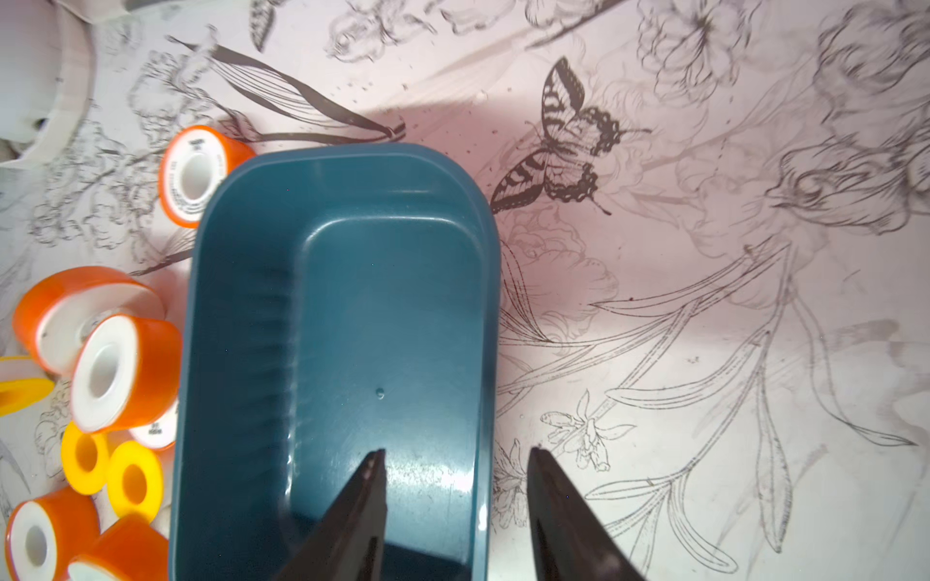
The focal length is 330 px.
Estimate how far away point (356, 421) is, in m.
0.21
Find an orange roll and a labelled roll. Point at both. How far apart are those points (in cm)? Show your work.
Orange roll: at (127, 555), depth ≈ 22.0 cm
Labelled roll: at (201, 158), depth ≈ 23.8 cm
Offset in the image plane ≈ 25.9 cm
Depth offset = 23.8 - 22.0 = 1.8 cm
Distance = sqrt(offset in the image plane^2 + depth offset^2) = sqrt(25.9^2 + 1.8^2) = 26.0 cm
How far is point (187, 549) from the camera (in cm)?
17.3
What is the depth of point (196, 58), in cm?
27.5
